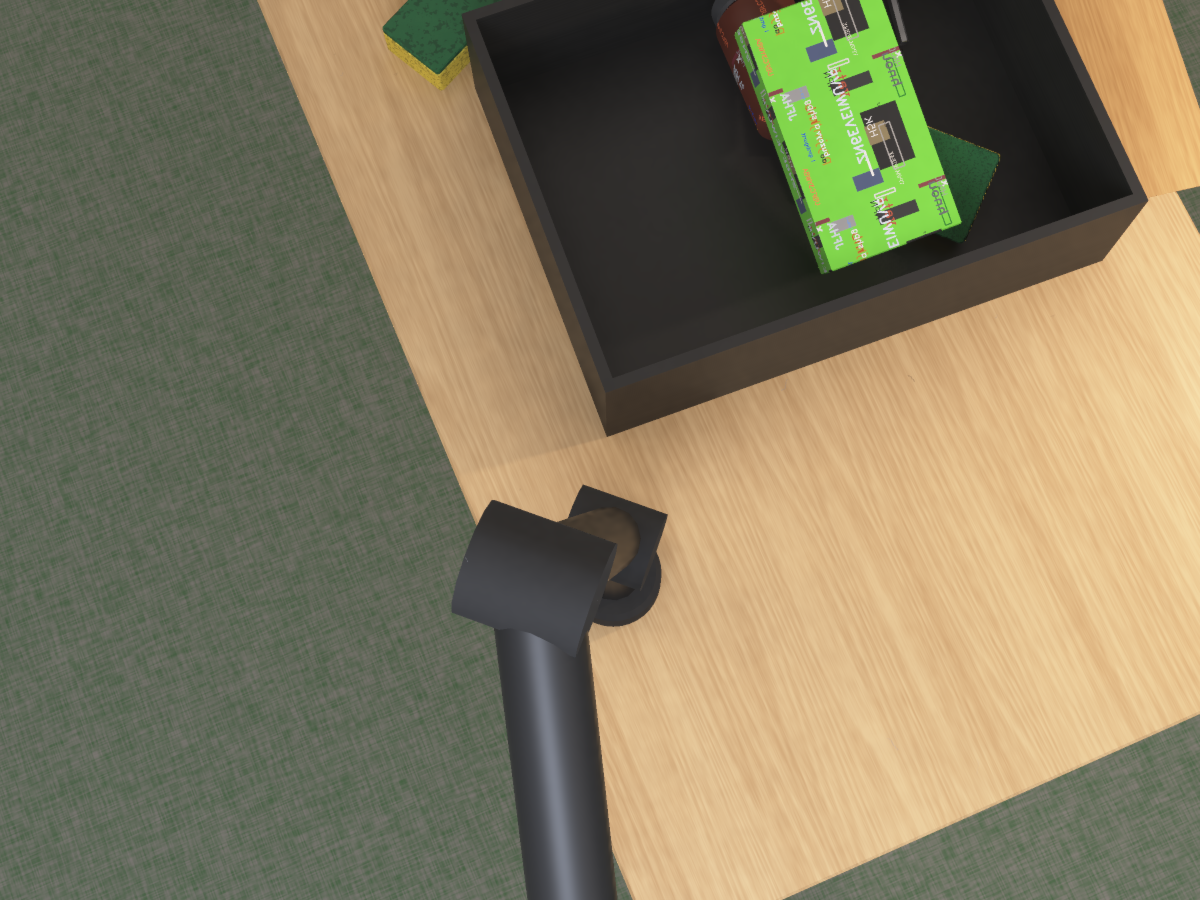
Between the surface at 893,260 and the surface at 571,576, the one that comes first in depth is the surface at 571,576.
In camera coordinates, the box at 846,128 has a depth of 1.2 m.
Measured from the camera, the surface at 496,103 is 1.2 m away.
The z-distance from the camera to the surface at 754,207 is 1.3 m.
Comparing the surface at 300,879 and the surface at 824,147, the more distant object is the surface at 300,879.
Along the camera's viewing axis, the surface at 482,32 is 1.3 m out.
